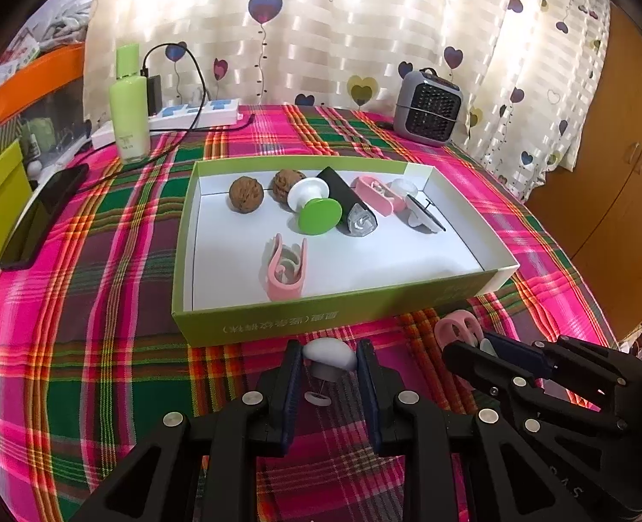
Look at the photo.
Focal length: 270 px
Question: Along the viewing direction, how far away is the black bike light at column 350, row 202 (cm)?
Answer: 19.6 cm

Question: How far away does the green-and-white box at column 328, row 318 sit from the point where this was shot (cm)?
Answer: 13.9 cm

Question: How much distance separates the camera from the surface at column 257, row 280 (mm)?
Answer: 164 mm

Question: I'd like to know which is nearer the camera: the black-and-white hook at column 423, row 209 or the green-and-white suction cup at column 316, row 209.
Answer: the green-and-white suction cup

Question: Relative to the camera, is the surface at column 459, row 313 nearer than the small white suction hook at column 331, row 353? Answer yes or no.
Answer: no

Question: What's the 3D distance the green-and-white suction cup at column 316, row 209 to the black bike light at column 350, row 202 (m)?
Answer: 0.030 m

